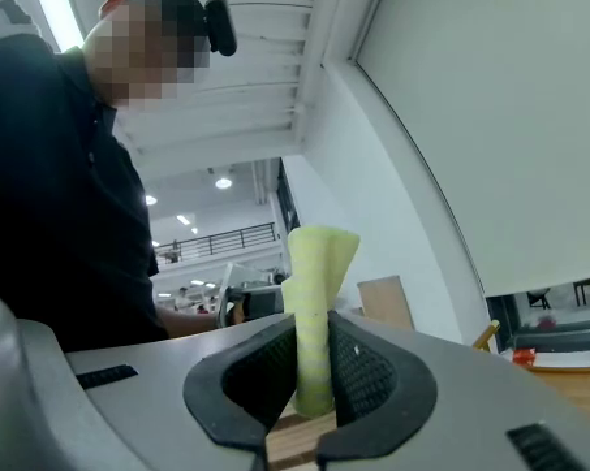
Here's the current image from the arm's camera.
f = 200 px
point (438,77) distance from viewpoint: 623 mm
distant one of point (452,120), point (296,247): point (452,120)
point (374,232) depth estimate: 1206 mm
